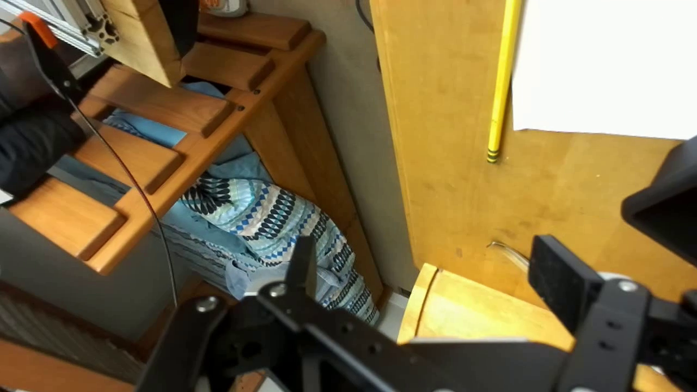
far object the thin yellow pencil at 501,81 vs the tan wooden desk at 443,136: The tan wooden desk
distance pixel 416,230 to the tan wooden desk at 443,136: 0.17 m
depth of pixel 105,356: 2.26 m
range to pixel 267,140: 1.32 m
